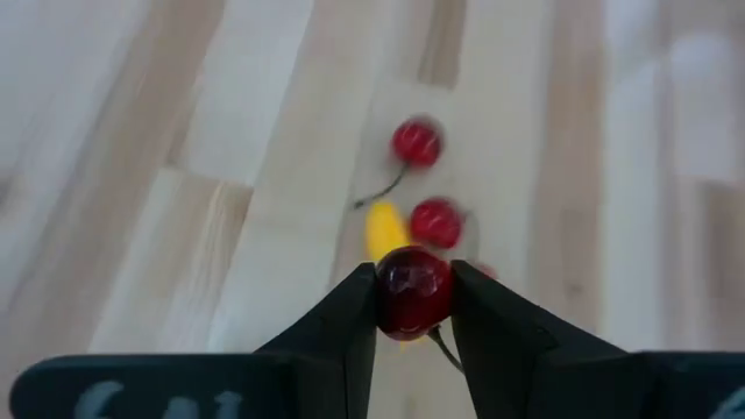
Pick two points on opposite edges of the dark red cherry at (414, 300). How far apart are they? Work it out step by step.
Physical size: about 2.3 cm
Edge pixels: (413, 246), (415, 337)
Size in pixels = sqrt((415 - 413)^2 + (337 - 246)^2) = 91 px
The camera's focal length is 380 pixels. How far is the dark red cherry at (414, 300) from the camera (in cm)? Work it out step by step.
Depth = focal length * physical size / size in pixels = 380 * 2.3 / 91 = 9.6 cm
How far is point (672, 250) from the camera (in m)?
0.198
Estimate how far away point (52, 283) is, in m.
0.153
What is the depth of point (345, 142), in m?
0.190
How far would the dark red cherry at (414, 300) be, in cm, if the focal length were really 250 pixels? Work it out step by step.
Depth = focal length * physical size / size in pixels = 250 * 2.3 / 91 = 6.3 cm
